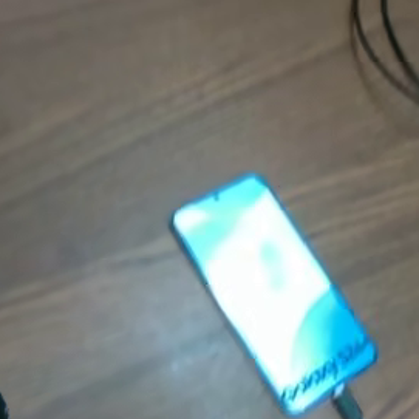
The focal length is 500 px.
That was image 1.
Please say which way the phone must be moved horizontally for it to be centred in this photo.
left
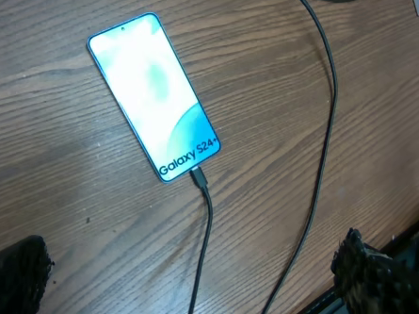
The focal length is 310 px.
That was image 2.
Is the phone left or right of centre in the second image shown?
left
